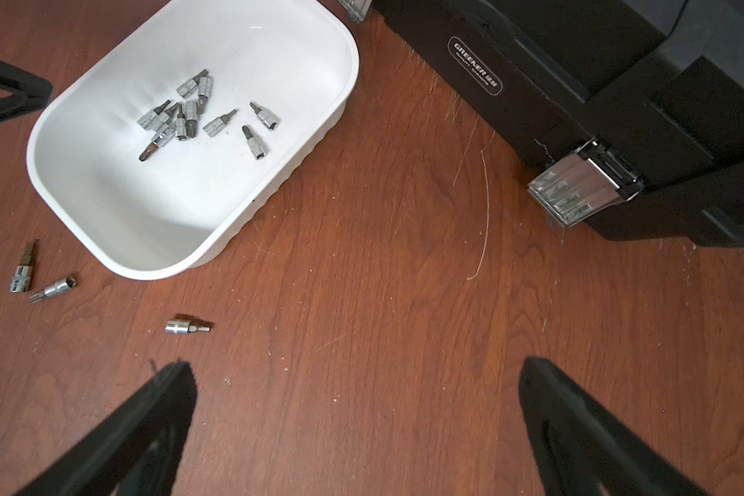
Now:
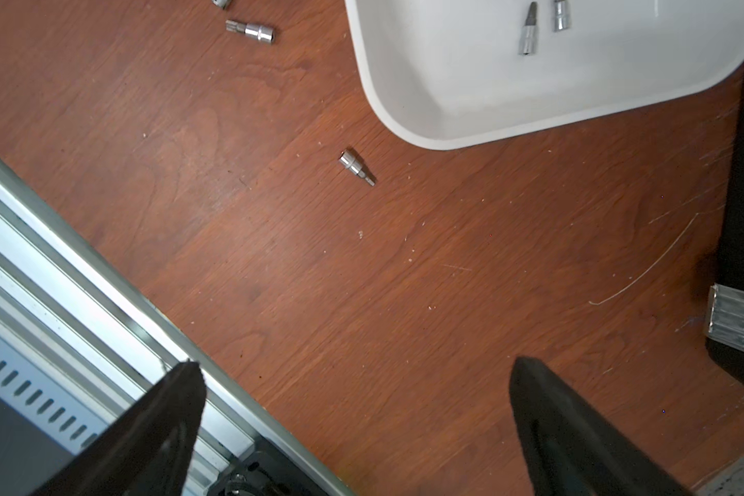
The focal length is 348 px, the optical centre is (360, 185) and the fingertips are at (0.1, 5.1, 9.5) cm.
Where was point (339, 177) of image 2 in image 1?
[181, 345]
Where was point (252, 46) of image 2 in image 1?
[61, 299]
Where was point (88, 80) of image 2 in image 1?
out of view
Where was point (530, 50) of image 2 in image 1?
[263, 150]
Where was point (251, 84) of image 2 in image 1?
[72, 328]
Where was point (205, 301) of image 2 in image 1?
out of view
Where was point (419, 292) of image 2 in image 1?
[315, 392]
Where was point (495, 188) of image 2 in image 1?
[314, 254]
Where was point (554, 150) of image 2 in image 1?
[337, 194]
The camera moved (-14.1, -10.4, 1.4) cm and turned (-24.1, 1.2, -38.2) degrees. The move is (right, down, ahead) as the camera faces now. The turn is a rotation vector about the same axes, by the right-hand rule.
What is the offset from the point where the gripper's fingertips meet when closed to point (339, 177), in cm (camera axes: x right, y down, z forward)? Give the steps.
Match in image 1: (181, 345)
Lens distortion: small
With the camera's turn undone = (181, 345) rotated by (24.1, -1.2, 38.2) degrees = (164, 58)
Disparity in x = 164 − 339 = -175 px
Pixels from centre = 164 − 360 = -196 px
Depth = (focal length × move right − pixels from centre × move ahead) ÷ disparity = (348 × (-14.1) − (-196) × 1.4) ÷ (-175) = (-4906.8 − (-274.4)) ÷ (-175) = -4632.4 ÷ (-175) = 26.5 cm
Right of the camera = (x − centre x) × depth ÷ focal length = (339 − 360) × 26.5 ÷ 348 = -1.6 cm
Down from the camera = (y − centre y) × depth ÷ focal length = (177 − 185) × 26.5 ÷ 348 = -0.6 cm
Offset = (right, down, depth) − fingertips = (-1.6, -0.6, 26.5) − (0.1, 5.1, 9.5) = (-1.7, -5.7, 17.0) cm
Would closing now pinch that exact spot? no
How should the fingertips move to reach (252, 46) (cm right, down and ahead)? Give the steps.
Match in image 1: (61, 299)
Lens distortion: small
With the camera's turn undone = (61, 299) rotated by (24.1, -1.2, 38.2) degrees = (68, -70)
Disparity in x = 68 − 252 = -184 px
Pixels from centre = 68 − 360 = -292 px
Depth = (focal length × move right − pixels from centre × move ahead) ÷ disparity = (348 × (-14.1) − (-292) × 1.4) ÷ (-184) = (-4906.8 − (-408.8)) ÷ (-184) = -4498 ÷ (-184) = 24.4 cm
Right of the camera ≈ -7.6 cm
Down from the camera ≈ -9.1 cm
Offset = (right, down, depth) − fingertips = (-7.6, -9.1, 24.4) − (0.1, 5.1, 9.5) = (-7.7, -14.2, 14.9) cm
Would closing now pinch that exact spot? no
